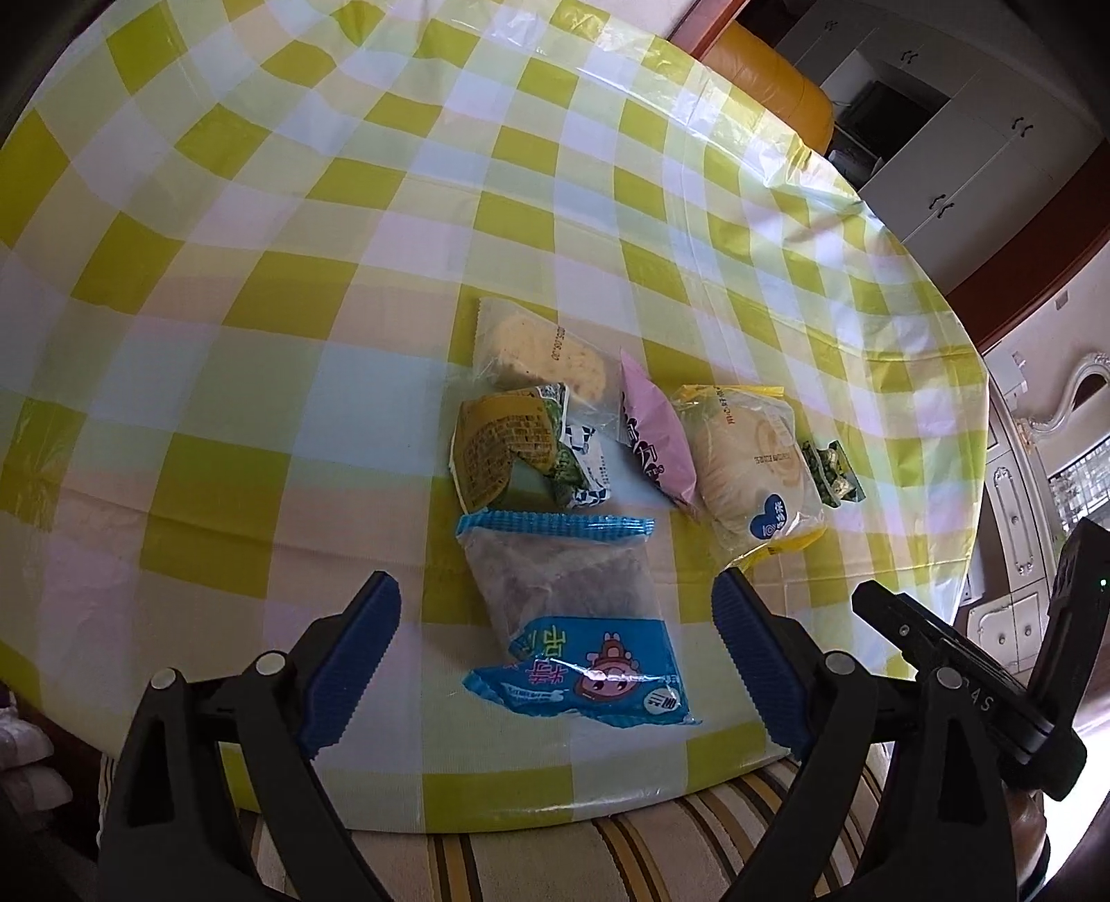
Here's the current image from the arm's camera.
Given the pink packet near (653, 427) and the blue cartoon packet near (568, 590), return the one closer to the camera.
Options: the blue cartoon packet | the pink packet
the blue cartoon packet
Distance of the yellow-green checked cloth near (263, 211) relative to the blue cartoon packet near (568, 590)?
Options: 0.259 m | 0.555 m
0.259 m
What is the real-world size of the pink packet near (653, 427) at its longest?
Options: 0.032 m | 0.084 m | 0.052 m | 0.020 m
0.084 m
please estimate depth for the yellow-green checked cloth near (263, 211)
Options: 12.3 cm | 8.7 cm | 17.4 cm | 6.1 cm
17.4 cm
